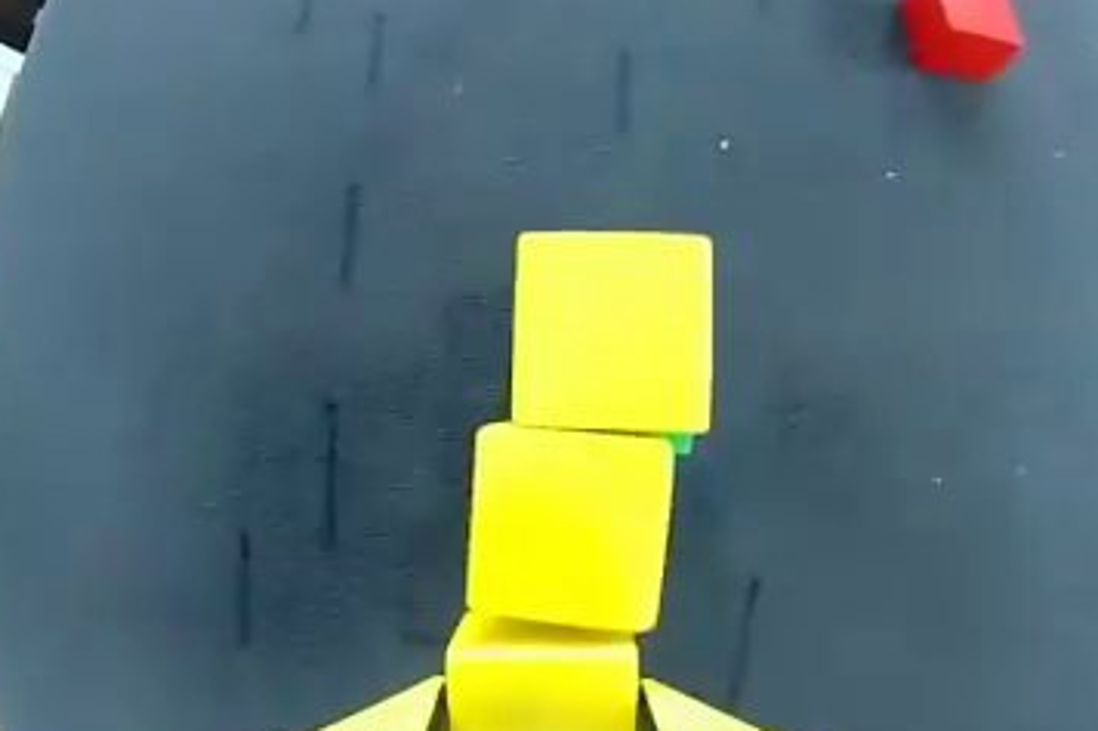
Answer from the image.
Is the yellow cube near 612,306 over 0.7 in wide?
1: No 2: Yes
2

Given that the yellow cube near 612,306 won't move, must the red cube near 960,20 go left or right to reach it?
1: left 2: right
1

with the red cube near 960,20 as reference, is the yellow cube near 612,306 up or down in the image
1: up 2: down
2

